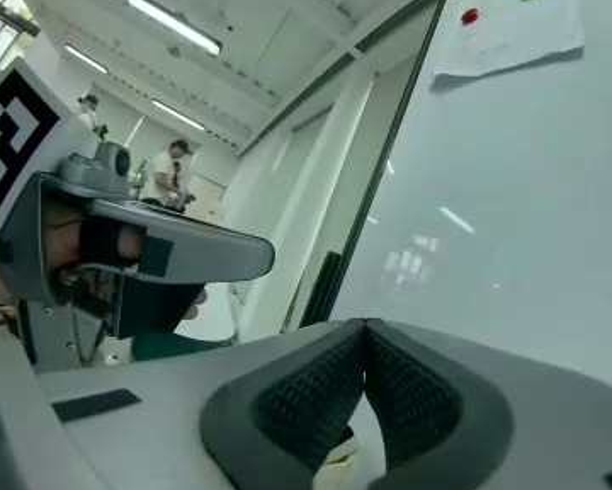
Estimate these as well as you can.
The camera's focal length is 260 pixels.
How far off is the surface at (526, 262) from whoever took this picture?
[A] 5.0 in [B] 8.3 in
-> [A] 5.0 in
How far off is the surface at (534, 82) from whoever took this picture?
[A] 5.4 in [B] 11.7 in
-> [A] 5.4 in
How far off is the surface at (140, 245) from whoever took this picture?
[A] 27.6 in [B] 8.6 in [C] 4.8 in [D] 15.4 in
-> [C] 4.8 in
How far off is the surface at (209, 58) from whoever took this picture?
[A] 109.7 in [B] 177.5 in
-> [A] 109.7 in
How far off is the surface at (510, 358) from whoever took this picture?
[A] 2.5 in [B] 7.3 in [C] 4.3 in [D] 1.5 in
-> [A] 2.5 in
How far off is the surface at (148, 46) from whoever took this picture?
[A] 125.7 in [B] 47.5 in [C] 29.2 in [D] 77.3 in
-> [A] 125.7 in
